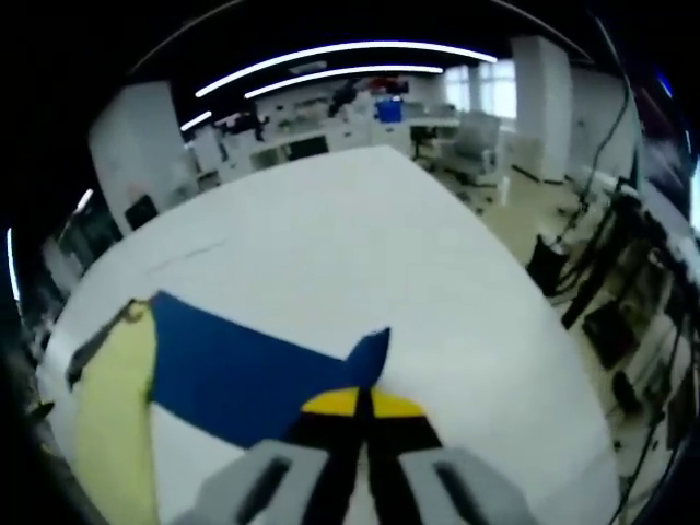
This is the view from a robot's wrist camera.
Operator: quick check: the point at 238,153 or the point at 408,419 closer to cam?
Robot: point at 408,419
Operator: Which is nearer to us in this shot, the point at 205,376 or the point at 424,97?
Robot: point at 205,376
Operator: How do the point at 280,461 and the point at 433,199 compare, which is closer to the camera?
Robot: point at 280,461
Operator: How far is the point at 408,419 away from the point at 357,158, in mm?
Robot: 786
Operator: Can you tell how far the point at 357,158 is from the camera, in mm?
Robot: 704
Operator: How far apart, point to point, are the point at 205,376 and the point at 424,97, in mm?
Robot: 5486
